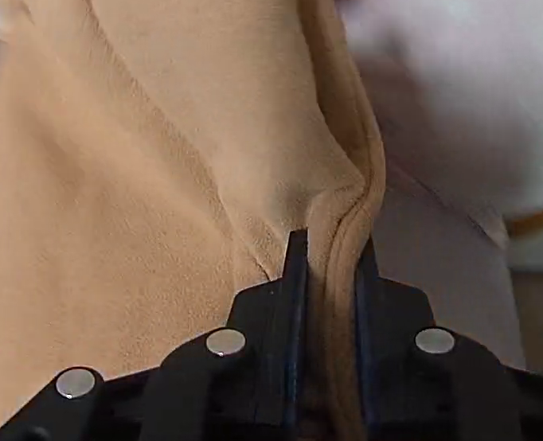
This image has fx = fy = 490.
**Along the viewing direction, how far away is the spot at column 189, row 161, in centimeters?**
I'd say 14.7 centimeters.

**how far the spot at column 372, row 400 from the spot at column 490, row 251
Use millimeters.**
The distance is about 619 millimeters.

